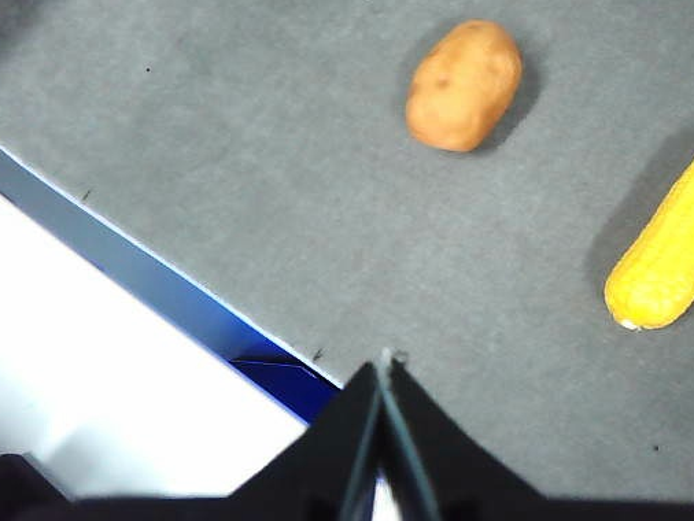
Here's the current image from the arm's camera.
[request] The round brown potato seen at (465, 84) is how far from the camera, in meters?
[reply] 0.374 meters from the camera.
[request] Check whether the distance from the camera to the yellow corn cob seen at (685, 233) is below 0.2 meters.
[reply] no
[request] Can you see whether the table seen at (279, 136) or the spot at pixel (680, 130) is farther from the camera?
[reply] The table seen at (279, 136) is deeper.
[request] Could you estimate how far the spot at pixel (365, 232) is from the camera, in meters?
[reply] The camera is 0.420 meters from the spot at pixel (365, 232).
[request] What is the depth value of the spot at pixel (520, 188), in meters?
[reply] It's roughly 0.404 meters from the lens.
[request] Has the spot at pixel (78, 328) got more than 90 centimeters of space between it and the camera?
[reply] no
